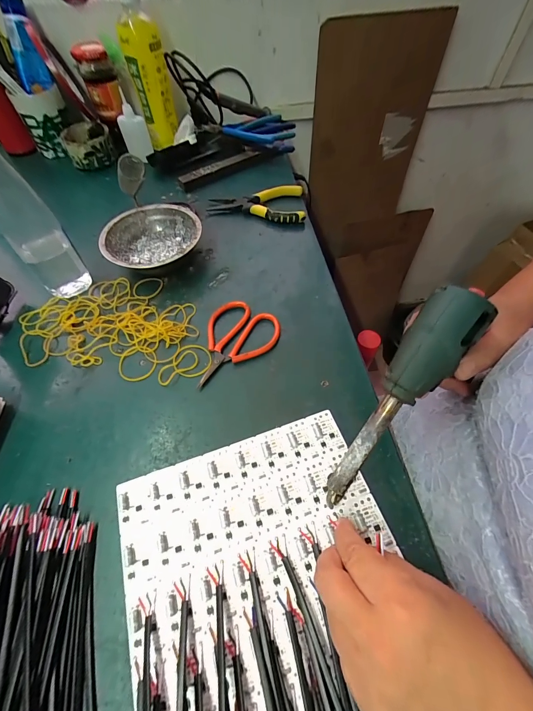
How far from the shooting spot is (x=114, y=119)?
0.541 m

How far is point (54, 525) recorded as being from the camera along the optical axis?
0.783 feet

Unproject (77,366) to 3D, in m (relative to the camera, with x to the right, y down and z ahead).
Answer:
(-0.207, 0.012, 0.333)

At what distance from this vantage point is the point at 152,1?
0.475 meters

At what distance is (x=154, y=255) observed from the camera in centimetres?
40.1

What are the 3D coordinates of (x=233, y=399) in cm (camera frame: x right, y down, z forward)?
(-3.4, 4.5, 31.2)

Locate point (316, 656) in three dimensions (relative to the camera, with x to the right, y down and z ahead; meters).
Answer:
(0.033, 0.201, 0.204)

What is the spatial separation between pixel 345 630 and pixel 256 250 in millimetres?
403

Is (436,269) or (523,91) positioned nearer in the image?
(523,91)

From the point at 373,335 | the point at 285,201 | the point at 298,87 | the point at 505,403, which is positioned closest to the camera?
the point at 505,403

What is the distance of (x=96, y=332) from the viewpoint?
35.7 cm

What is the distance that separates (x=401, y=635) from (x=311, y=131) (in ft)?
2.449

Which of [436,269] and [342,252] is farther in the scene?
[436,269]

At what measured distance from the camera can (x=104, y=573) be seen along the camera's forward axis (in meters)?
0.233

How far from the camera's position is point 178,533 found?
0.245m

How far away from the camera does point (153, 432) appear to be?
0.294 meters

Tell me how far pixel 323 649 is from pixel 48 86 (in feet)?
2.662

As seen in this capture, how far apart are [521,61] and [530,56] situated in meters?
0.014

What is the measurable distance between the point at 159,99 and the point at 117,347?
0.436 m

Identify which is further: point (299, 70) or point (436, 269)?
point (436, 269)

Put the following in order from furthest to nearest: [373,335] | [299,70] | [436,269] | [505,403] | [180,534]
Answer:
1. [436,269]
2. [373,335]
3. [299,70]
4. [180,534]
5. [505,403]

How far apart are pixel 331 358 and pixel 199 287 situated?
19.4 centimetres

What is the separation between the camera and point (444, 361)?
0.689 ft
